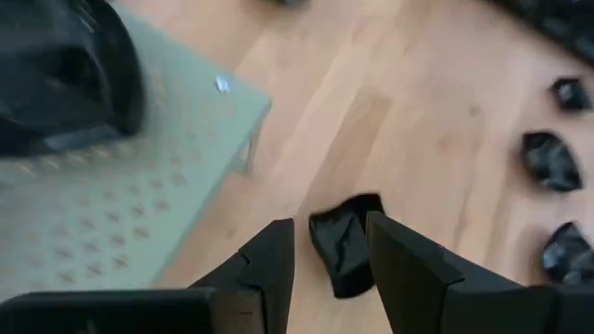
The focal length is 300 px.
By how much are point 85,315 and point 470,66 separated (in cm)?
53.1

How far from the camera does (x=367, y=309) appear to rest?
31.6 centimetres

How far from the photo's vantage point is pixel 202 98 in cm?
17.2

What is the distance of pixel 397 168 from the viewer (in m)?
0.371

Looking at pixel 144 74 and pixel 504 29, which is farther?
pixel 504 29

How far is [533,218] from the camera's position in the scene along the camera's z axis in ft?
1.322

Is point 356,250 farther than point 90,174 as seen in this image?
Yes

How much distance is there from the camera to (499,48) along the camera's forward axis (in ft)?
1.565

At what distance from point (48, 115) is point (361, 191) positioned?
29.0 cm

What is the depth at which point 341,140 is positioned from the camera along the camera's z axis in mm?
361

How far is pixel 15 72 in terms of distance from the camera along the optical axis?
0.414ft

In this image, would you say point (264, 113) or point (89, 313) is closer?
point (89, 313)

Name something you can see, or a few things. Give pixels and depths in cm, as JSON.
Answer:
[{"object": "square plate", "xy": [346, 244], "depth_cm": 31.2}]

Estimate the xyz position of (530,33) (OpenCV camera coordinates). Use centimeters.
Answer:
(39.4, -23.2, 50.6)

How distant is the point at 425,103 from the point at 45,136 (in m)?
0.405

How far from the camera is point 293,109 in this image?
35.5cm

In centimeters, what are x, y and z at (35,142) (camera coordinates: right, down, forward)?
(-12.2, -1.3, 13.8)
